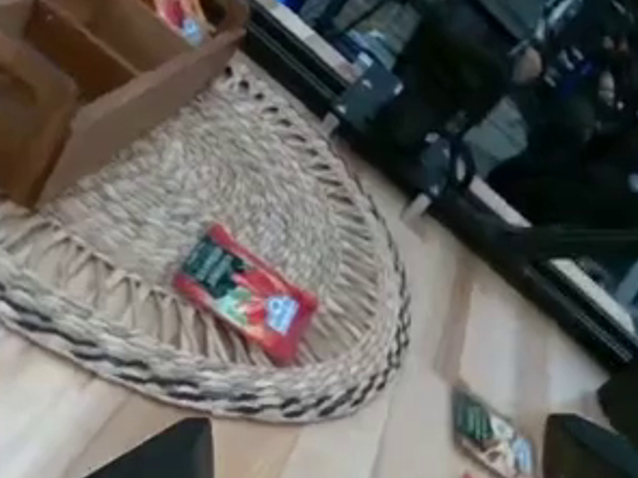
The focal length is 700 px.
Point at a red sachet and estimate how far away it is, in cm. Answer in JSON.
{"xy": [226, 280], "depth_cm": 38.1}
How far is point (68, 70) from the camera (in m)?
0.36
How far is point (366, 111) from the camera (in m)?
0.63
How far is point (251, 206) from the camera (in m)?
0.45
